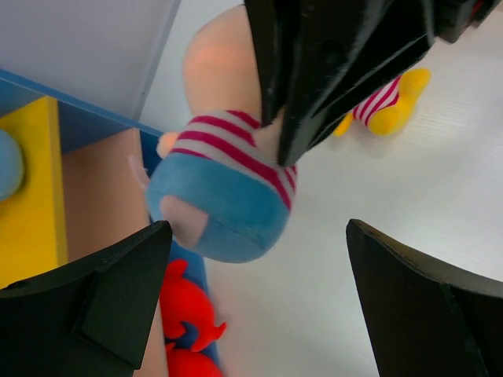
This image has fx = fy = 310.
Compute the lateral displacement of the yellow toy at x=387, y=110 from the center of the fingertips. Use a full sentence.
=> To line the gripper up with the yellow toy at x=387, y=110, it needs to move 17 cm right.
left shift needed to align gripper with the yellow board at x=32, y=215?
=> Yes
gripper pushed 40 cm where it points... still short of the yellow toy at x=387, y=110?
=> No
